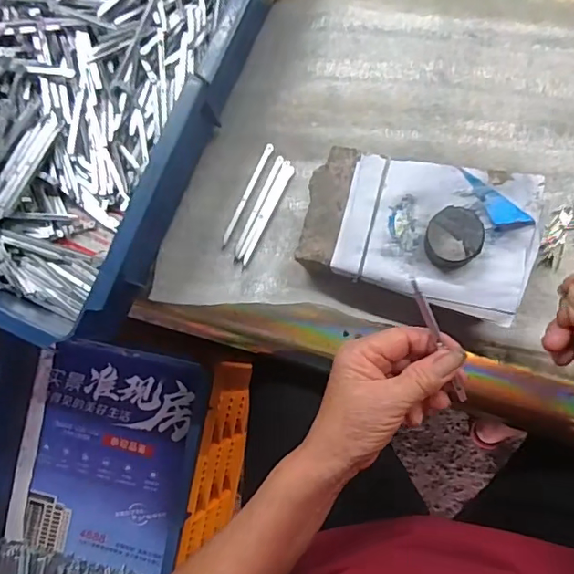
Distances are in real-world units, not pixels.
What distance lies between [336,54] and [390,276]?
186 millimetres

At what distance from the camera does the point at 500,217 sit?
369mm

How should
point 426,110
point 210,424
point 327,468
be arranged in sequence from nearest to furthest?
1. point 327,468
2. point 426,110
3. point 210,424

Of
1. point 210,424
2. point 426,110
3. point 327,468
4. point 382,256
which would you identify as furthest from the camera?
point 210,424

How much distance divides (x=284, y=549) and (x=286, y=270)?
0.218 meters

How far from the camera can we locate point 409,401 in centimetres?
30.5

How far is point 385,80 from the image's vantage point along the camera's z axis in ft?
1.426

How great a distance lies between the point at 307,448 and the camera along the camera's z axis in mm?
317

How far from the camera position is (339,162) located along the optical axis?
1.321 ft

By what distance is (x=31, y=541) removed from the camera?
2.190ft

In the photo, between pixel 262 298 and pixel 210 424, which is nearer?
pixel 262 298

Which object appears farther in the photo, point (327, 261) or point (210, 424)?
point (210, 424)

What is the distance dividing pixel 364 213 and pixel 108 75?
0.774 feet

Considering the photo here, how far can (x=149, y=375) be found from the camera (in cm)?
71.3

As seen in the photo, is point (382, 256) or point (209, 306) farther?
point (209, 306)

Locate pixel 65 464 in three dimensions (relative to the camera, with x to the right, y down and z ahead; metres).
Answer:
(-0.304, 0.248, 0.695)

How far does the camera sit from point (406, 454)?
2.880 ft

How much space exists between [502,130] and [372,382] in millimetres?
238

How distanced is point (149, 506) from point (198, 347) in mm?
234

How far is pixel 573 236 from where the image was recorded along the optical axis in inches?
15.90

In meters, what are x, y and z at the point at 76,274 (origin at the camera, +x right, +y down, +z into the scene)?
(-0.175, -0.007, 0.449)

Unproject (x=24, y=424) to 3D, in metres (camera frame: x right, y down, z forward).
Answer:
(-0.361, 0.194, 0.707)

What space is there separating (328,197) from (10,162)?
26.1 cm
